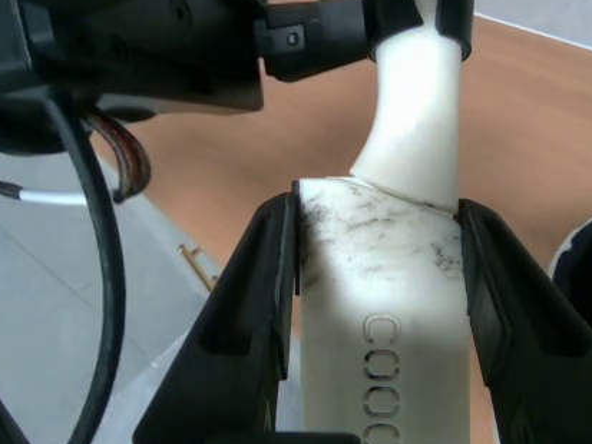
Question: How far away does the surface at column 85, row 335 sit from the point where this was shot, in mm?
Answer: The surface at column 85, row 335 sits about 1176 millimetres away.

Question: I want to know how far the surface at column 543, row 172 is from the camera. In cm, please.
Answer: I'd say 55.2 centimetres.

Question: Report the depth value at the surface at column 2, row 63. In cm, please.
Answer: That's 14.1 centimetres.

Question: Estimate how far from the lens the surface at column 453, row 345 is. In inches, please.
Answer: It's 4.6 inches away.

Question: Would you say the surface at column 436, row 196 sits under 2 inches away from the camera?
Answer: No

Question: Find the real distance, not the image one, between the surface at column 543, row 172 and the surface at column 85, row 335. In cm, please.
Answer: Straight line: 107.2 centimetres.

